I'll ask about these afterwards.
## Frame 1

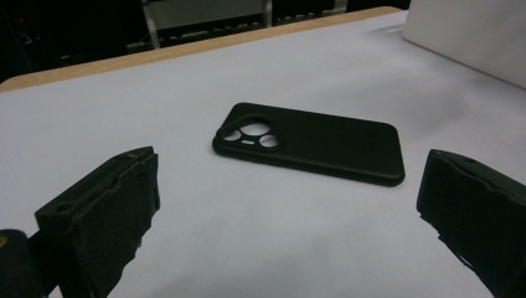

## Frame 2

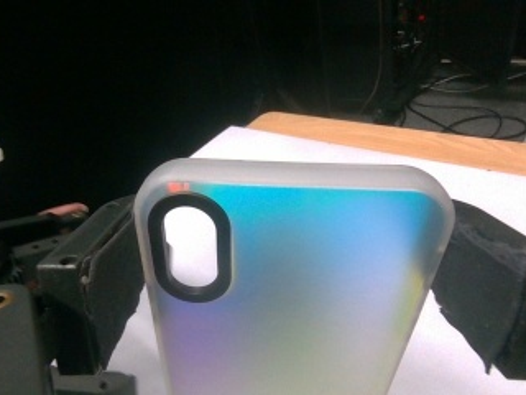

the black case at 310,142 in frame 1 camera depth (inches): 9.4
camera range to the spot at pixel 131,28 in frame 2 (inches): 41.7
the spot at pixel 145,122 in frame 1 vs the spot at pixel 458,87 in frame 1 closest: spot at pixel 145,122 in frame 1
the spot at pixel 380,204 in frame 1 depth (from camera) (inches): 8.0
